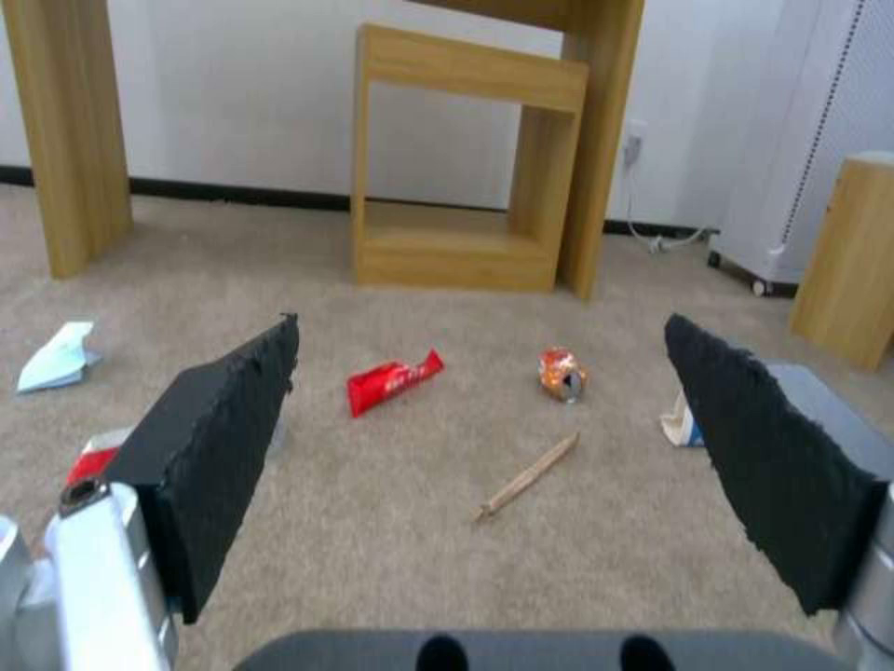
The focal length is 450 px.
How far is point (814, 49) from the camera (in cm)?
142.1
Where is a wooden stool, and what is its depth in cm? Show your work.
Pixel: (426, 245)
Edge pixels: (354, 153), (573, 165)
Span in the image = √((573 - 354)² + (165 - 153)²) = 219 px
True span ≈ 58.6 cm
Depth = focal length × true span / span in the image = 450 × 58.6 / 219 = 120.4 cm
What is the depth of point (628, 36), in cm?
110.5
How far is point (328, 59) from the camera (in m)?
1.572
